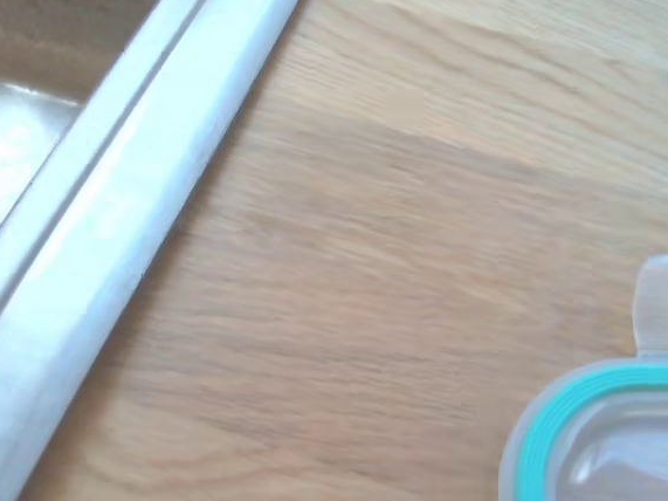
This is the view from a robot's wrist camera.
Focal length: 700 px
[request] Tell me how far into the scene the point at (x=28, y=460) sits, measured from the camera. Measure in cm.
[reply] It's roughly 16.5 cm from the lens.
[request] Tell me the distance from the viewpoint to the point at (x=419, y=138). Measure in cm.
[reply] Around 21.5 cm.
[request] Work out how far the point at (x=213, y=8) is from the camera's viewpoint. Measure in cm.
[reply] About 22.5 cm.
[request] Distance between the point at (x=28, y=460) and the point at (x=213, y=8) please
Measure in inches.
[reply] The distance is about 5.6 in.
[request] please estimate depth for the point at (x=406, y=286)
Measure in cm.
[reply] Somewhere near 19.1 cm.
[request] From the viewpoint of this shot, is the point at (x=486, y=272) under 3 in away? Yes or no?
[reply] no
